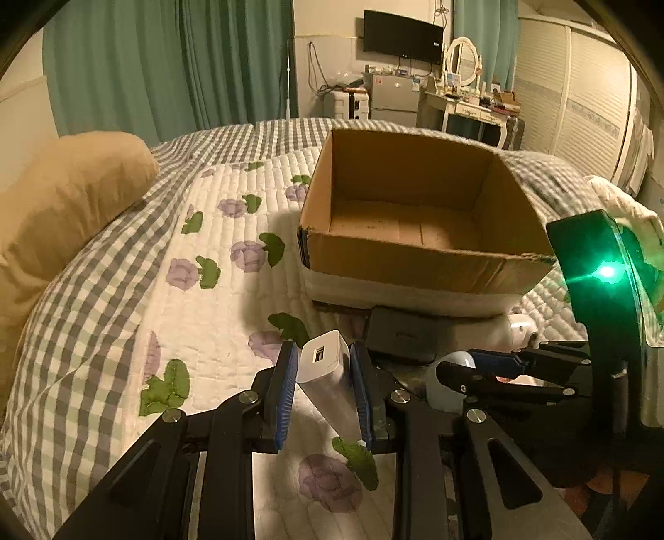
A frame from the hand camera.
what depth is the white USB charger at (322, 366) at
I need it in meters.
0.107 m or so.

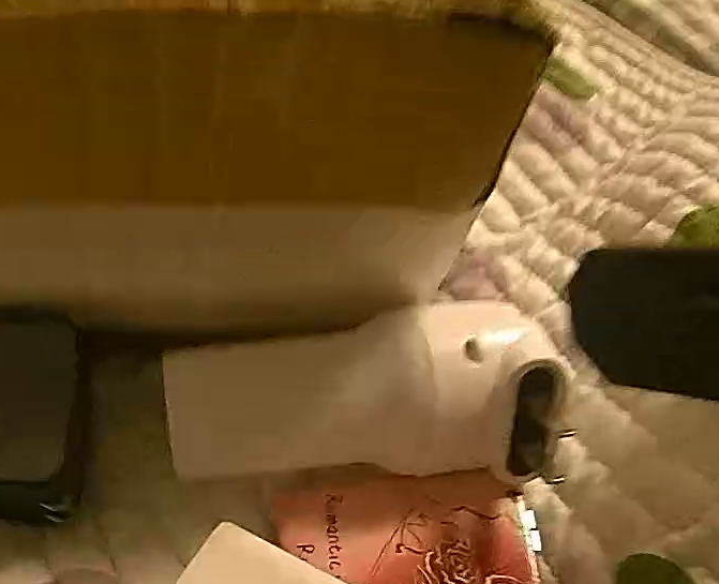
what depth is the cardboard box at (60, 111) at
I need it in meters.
0.107 m or so.

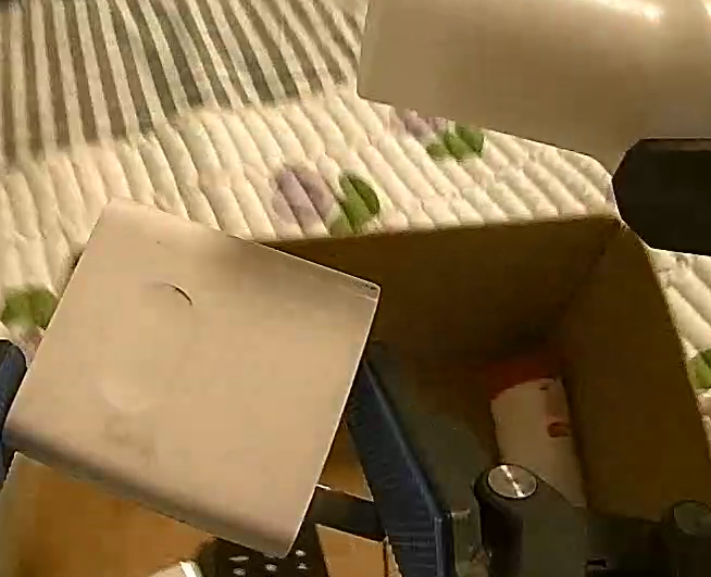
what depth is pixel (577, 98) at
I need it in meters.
0.102 m or so.

